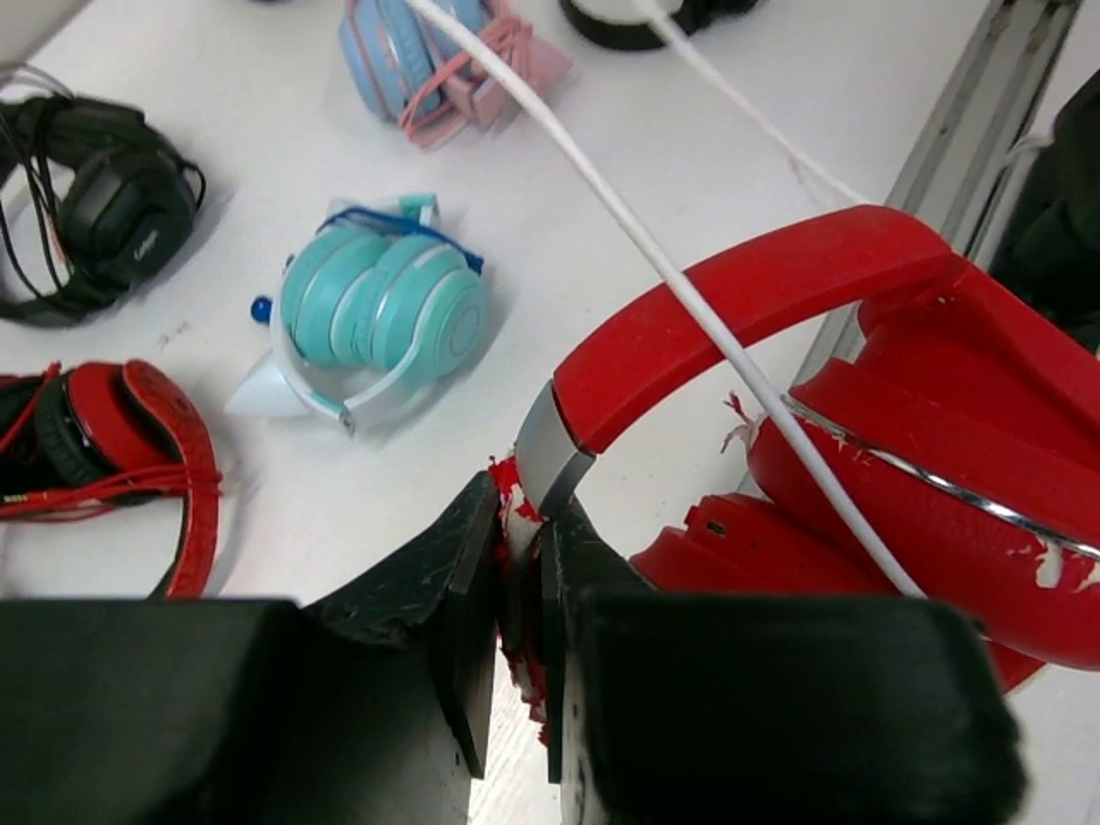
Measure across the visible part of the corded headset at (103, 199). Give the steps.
Physical size ~ 14.3 cm
Edge pixels: (103, 102), (103, 308)
Apparent size = 308 - 102 = 206 px
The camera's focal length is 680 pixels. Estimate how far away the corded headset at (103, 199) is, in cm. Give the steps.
Distance from the camera = focal length * physical size / apparent size = 680 * 14.3 / 206 = 47.2 cm
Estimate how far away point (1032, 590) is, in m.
0.117
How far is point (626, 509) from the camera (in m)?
0.397
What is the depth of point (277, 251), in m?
0.486
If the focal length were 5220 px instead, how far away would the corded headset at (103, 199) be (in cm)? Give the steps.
Distance from the camera = focal length * physical size / apparent size = 5220 * 14.3 / 206 = 362.4 cm
